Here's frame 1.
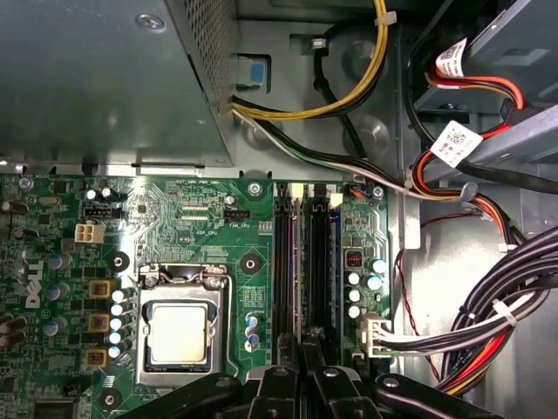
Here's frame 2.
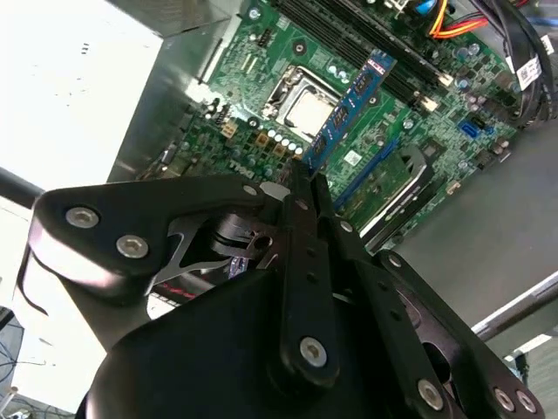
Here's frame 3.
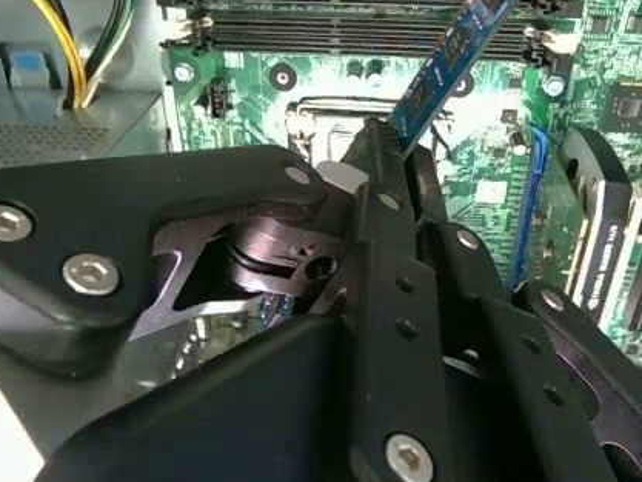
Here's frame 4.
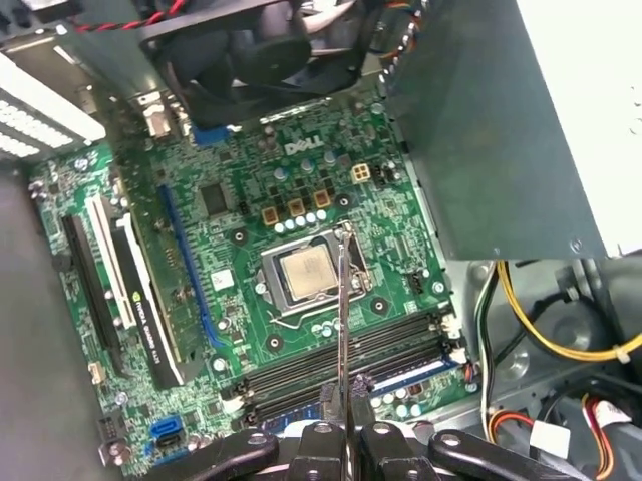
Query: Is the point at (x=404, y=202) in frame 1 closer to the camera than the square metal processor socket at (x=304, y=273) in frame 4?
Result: Yes.
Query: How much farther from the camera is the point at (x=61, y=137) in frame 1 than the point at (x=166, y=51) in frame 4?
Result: 2.4 cm.
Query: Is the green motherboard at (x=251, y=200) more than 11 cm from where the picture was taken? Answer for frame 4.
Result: Yes.
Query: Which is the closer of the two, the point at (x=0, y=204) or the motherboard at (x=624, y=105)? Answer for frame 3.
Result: The point at (x=0, y=204).
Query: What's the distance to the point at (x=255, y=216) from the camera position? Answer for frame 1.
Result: 20.2 cm.
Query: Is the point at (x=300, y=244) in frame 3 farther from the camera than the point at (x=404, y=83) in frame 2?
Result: No.
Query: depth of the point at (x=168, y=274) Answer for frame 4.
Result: 21.6 cm.
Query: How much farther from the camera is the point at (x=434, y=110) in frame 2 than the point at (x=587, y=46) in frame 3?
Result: 5.8 cm.
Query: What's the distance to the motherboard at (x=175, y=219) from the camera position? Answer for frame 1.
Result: 20.0 cm.
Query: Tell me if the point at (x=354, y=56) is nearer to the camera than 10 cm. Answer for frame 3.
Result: No.
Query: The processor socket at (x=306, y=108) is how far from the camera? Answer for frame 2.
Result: 29.8 cm.
